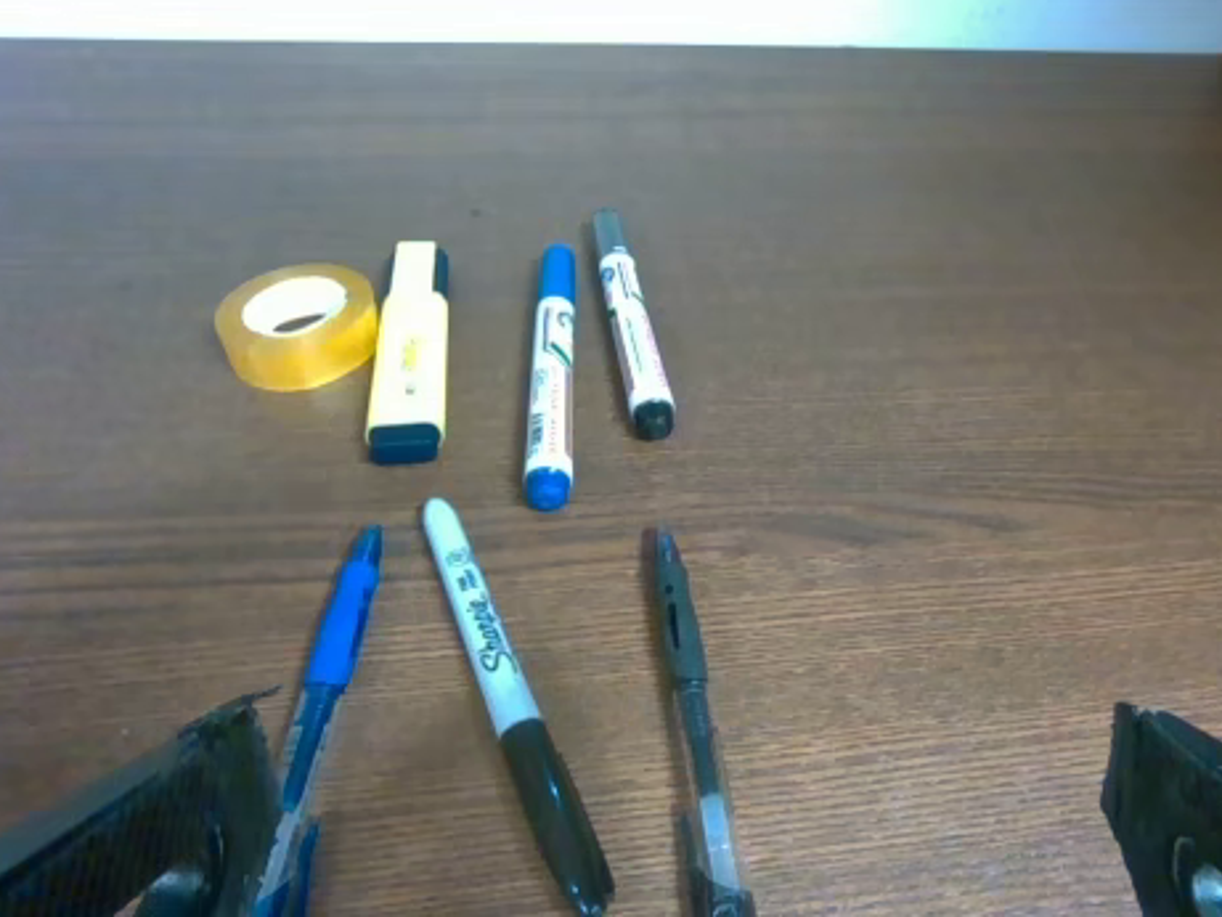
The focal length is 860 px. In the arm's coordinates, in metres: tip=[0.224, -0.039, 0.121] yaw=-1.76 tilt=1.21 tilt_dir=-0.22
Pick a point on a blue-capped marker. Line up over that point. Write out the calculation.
Blue-capped marker: at (552, 345)
Where the gripper would land: below the picture
Offset right in the picture ~ -0.048 m
Offset up in the picture ~ 0.212 m
Picture right, in the arm's axes = (cos(yaw), sin(yaw)) = (cos(-1.76), sin(-1.76)) = (-0.188, -0.982)
Picture up, in the arm's axes = (-sin(yaw), cos(yaw)) = (0.982, -0.188)
Move = offset right * picture right + offset up * picture up = -0.048 * (-0.188, -0.982) + 0.212 * (0.982, -0.188) = (0.217, 0.007) m
Target = tip + move = (0.224, -0.039) + (0.217, 0.007) = (0.441, -0.032) m
Distance to move = sqrt(0.217**2 + 0.007**2) = 0.217 m
Lined up before the move (within 0.02 m)? 0.217 >= 0.02, so no
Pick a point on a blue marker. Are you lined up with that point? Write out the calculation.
Blue marker: at (340, 640)
Where the gripper would land: below the picture
Offset right in the picture ~ -0.092 m
Offset up in the picture ~ 0.086 m
Picture right, in the arm's axes = (cos(yaw), sin(yaw)) = (cos(-1.76), sin(-1.76)) = (-0.188, -0.982)
Picture up, in the arm's axes = (-sin(yaw), cos(yaw)) = (0.982, -0.188)
Move = offset right * picture right + offset up * picture up = -0.092 * (-0.188, -0.982) + 0.086 * (0.982, -0.188) = (0.102, 0.074) m
Target = tip + move = (0.224, -0.039) + (0.102, 0.074) = (0.326, 0.035) m
Distance to move = sqrt(0.102**2 + 0.074**2) = 0.126 m
Lined up (within 0.02 m)? 0.126 >= 0.02, so no
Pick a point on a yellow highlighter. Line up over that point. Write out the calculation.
Yellow highlighter: at (409, 364)
Where the gripper would land: below the picture
Offset right in the picture ~ -0.096 m
Offset up in the picture ~ 0.195 m
Picture right, in the arm's axes = (cos(yaw), sin(yaw)) = (cos(-1.76), sin(-1.76)) = (-0.188, -0.982)
Picture up, in the arm's axes = (-sin(yaw), cos(yaw)) = (0.982, -0.188)
Move = offset right * picture right + offset up * picture up = -0.096 * (-0.188, -0.982) + 0.195 * (0.982, -0.188) = (0.210, 0.058) m
Target = tip + move = (0.224, -0.039) + (0.210, 0.058) = (0.434, 0.019) m
Distance to move = sqrt(0.210**2 + 0.058**2) = 0.218 m
Lined up before the move (within 0.02 m)? 0.218 >= 0.02, so no
